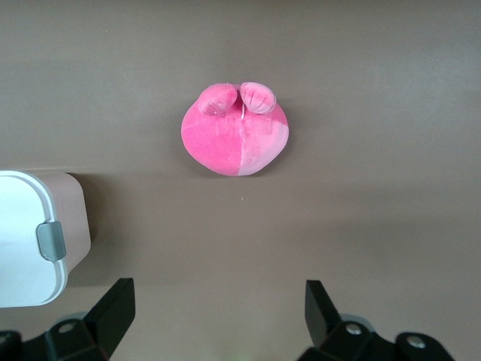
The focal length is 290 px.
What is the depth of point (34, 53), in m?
0.56
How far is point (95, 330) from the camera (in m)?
0.11
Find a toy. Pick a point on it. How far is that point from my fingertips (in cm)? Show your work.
Where the fingertips would meet: at (223, 287), depth ≈ 16.4 cm
Toy: at (234, 131), depth ≈ 45.4 cm
Ahead = object depth − fingertip depth = 45.4 − 16.4 = 29.0 cm
Right of the fingertips ≈ -0.1 cm
Down from the fingertips ≈ -13.7 cm
Total distance = √(ahead² + right² + down²) = √(29.0² + (-0.1)² + (-13.7)²) = 32.1 cm
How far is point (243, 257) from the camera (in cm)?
63.0
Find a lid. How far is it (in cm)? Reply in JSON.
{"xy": [34, 272], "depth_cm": 47.3}
